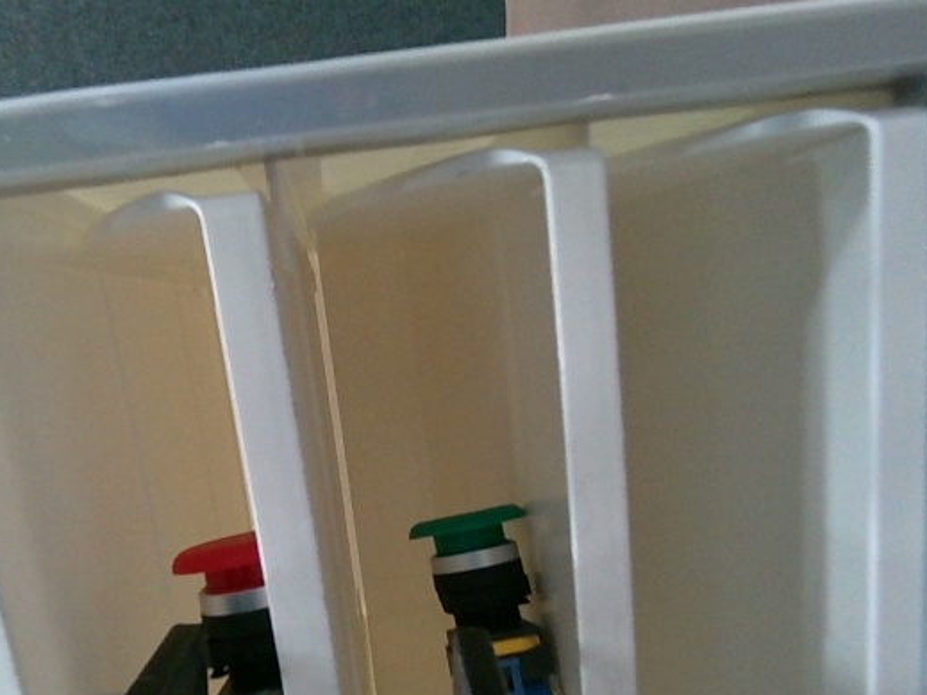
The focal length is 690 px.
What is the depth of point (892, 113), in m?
0.136
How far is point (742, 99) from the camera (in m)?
0.130
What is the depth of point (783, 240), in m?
0.174
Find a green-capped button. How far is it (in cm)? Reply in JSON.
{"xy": [468, 527], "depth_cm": 21.7}
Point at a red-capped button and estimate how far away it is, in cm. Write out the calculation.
Position in the image: (222, 563)
Endpoints: (211, 541), (222, 594)
Apparent size = sqrt((222 - 211)**2 + (594 - 541)**2) = 54 px
Real size ~ 1.4 cm
Depth = focal length * real size / apparent size = 690 * 1.4 / 54 = 17.9 cm
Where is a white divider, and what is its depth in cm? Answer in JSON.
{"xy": [275, 451], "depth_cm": 13.7}
